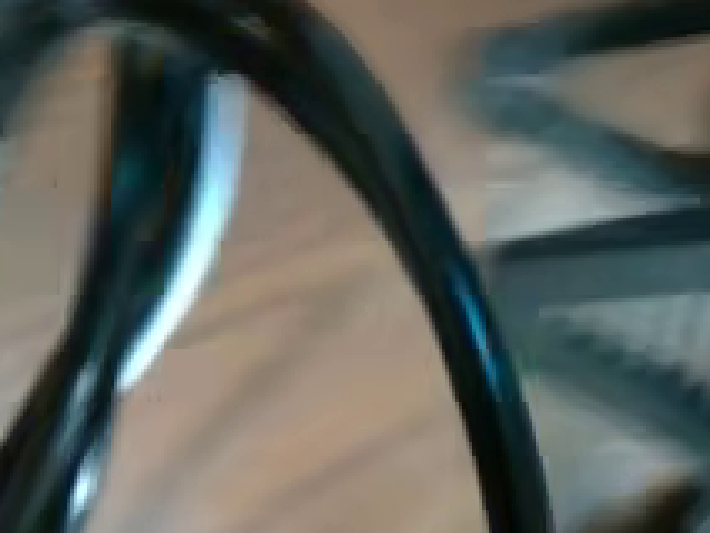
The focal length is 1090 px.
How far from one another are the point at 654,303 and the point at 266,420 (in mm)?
194

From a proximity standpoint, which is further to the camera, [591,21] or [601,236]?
[591,21]

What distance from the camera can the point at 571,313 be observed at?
0.512ft

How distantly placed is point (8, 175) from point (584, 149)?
128 millimetres

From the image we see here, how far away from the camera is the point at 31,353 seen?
0.273m

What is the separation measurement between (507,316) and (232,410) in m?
0.176

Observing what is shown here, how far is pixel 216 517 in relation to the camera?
32.6 cm

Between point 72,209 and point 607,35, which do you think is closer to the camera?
point 607,35

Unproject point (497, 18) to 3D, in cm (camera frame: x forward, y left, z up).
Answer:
(36.3, -4.8, 8.3)

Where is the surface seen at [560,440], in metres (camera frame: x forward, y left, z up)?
(0.447, -0.086, -0.073)

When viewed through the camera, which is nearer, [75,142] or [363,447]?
[75,142]

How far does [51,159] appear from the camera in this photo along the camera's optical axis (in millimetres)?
265

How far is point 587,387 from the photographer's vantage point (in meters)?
0.158

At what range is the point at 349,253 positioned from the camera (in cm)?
34.0

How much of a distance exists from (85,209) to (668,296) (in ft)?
0.538

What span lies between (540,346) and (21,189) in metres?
0.148

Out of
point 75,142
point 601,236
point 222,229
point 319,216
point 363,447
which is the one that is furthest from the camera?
point 363,447

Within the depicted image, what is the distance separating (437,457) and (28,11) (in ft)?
0.713

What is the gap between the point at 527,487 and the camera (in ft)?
0.277

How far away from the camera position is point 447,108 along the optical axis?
0.355 meters

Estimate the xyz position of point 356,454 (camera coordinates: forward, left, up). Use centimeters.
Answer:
(36.1, -0.2, -6.1)

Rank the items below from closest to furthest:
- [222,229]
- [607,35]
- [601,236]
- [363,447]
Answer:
[601,236] → [607,35] → [222,229] → [363,447]

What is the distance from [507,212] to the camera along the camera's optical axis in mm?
389
